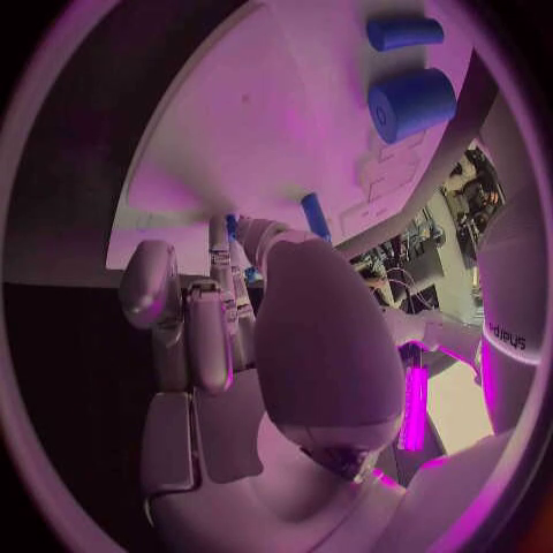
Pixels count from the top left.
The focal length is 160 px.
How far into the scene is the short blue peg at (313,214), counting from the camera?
It's about 132 mm away.

